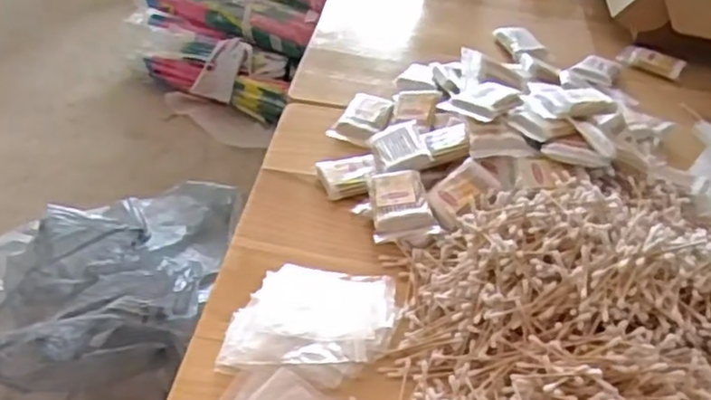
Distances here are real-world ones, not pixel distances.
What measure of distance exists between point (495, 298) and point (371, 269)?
0.471 ft

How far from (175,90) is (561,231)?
132.3 cm

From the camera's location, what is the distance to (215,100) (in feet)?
5.465

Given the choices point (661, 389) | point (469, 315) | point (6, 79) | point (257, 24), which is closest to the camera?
point (661, 389)

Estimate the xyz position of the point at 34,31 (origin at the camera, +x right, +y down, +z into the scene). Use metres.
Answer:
(-0.924, -0.486, 1.991)

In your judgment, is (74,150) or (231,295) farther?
(74,150)

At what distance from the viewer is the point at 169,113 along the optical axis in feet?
5.519

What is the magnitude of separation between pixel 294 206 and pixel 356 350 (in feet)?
0.702

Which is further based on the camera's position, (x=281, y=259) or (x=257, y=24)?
(x=257, y=24)

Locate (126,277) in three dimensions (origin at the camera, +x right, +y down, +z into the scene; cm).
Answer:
(-33.2, 11.2, 100.0)

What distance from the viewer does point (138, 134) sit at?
1.611m

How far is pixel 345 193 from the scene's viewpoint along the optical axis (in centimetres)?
73.5

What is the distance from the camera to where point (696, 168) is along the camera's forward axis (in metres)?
0.785

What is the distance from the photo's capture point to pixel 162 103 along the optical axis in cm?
170.5

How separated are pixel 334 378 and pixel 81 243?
632mm

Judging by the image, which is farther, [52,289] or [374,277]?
[52,289]

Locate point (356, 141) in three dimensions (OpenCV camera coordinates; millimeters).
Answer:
(2, -68, 811)

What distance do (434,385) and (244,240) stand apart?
240mm

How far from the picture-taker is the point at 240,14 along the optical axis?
1677 mm

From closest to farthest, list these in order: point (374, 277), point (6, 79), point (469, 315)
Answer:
point (469, 315)
point (374, 277)
point (6, 79)

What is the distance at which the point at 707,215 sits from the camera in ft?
2.304

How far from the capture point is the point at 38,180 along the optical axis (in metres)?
1.425

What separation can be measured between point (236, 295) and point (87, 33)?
61.82 inches
